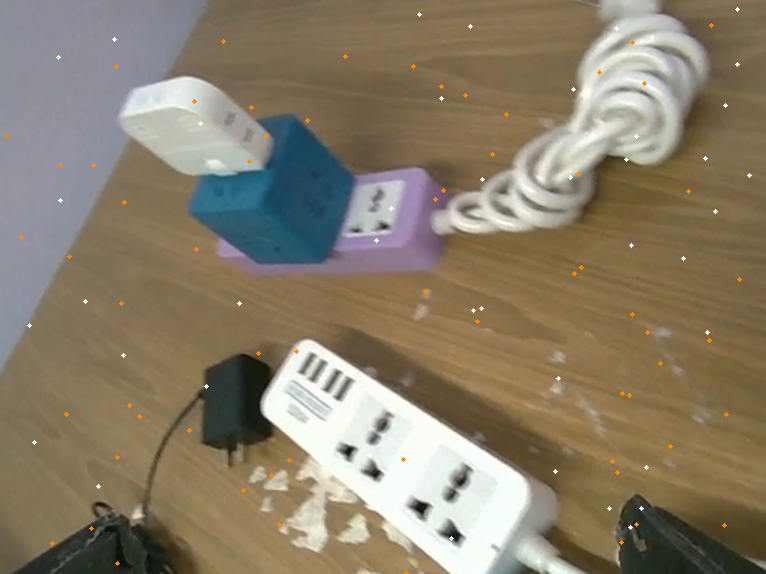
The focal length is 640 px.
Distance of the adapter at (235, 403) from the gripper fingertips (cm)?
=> 28.0 centimeters.
